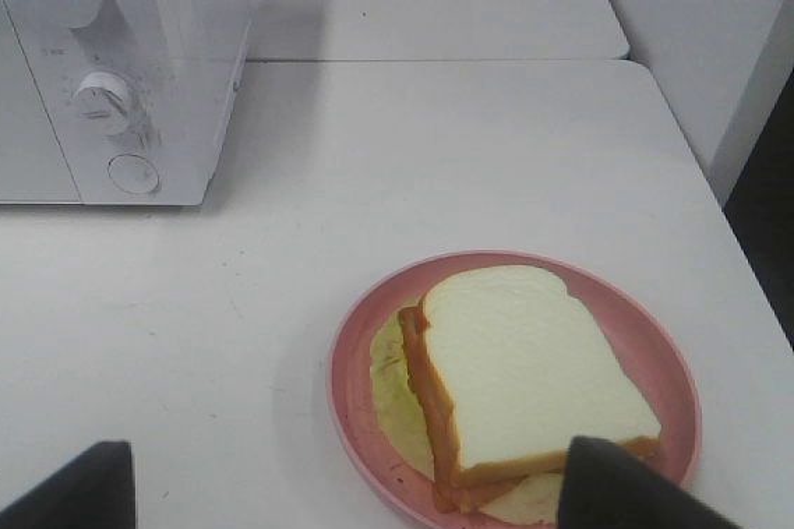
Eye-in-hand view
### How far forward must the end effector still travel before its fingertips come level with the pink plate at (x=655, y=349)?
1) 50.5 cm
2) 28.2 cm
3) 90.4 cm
2

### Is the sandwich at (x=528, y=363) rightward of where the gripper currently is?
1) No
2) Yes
2

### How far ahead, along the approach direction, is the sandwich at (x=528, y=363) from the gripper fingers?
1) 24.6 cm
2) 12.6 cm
1

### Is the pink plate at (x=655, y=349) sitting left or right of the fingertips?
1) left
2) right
2

